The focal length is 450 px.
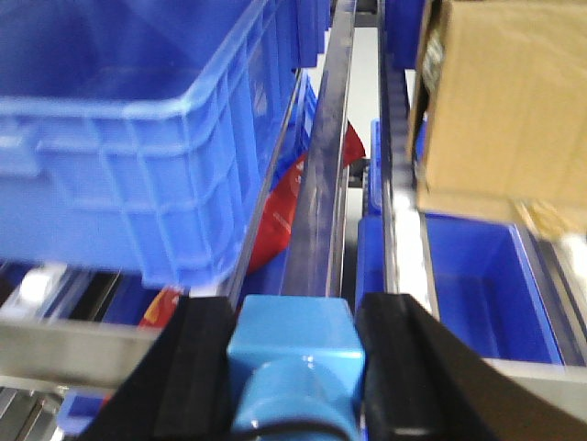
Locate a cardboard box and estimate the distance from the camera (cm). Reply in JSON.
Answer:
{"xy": [504, 100], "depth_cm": 36.9}

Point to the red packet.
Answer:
(280, 211)

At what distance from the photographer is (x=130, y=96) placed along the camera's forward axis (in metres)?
0.654

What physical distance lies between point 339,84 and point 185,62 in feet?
0.834

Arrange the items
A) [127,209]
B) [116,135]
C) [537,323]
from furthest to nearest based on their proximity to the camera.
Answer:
[537,323] > [127,209] > [116,135]

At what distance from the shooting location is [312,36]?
0.672m

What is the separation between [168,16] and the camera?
0.677m

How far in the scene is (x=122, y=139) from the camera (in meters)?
0.297

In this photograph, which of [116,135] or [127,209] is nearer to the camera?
[116,135]

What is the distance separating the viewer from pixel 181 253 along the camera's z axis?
367 mm

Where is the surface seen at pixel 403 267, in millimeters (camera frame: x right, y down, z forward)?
(97, 54, 402)

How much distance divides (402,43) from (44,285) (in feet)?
1.905

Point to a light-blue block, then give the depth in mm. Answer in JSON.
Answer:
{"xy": [293, 364], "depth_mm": 92}

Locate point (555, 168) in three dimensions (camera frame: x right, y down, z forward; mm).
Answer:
(222, -32, 392)

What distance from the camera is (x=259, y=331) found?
0.322 feet

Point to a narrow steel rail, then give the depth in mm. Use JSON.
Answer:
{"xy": [321, 184], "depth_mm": 460}

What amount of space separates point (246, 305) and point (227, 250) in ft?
0.940

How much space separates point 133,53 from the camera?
0.714m

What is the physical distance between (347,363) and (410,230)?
357 mm

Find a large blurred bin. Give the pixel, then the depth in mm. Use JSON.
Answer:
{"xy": [138, 138], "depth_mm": 295}

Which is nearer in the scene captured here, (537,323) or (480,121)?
(480,121)

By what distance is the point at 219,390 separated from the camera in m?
0.084
